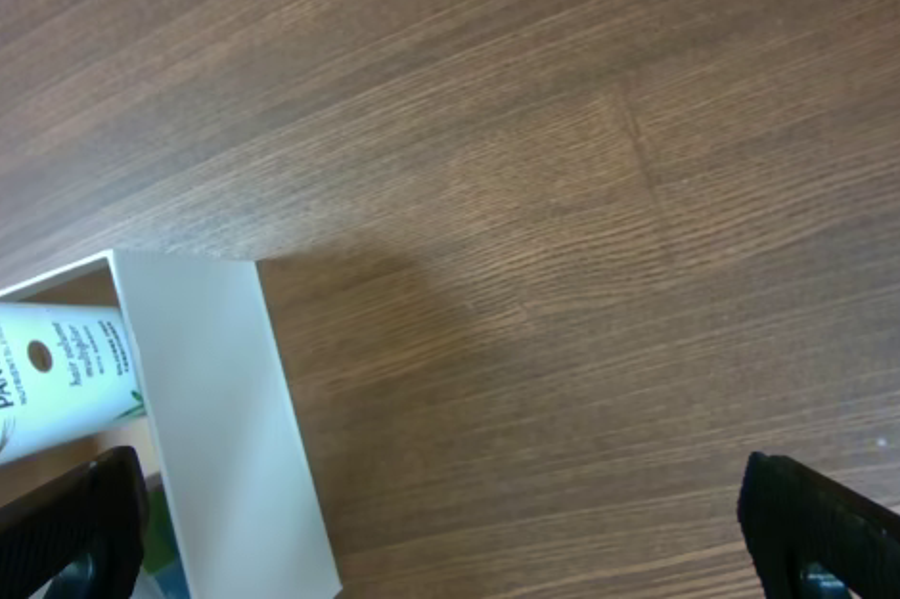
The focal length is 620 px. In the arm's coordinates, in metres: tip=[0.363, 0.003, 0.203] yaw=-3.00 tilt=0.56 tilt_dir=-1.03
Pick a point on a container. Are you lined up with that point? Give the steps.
Container: at (217, 408)
Going straight down, the gripper lands at: (564, 358)
Error right in the image ≈ -0.154 m
Error up in the image ≈ -0.022 m
Image right, in the arm's axes = (cos(yaw), sin(yaw)) = (cos(-3.00), sin(-3.00)) = (-0.990, -0.141)
Image up, in the arm's axes = (-sin(yaw), cos(yaw)) = (0.141, -0.990)
Move = error right × image right + error up × image up = -0.154 × (-0.990, -0.141) + (-0.022) × (0.141, -0.990) = (0.149, 0.043) m
Target = tip + move = (0.363, 0.003) + (0.149, 0.043) = (0.512, 0.046) m
Distance to move = √(0.149² + 0.043²) = 0.155 m
Lined up (within 0.02 m)? 0.155 ≥ 0.02, so no
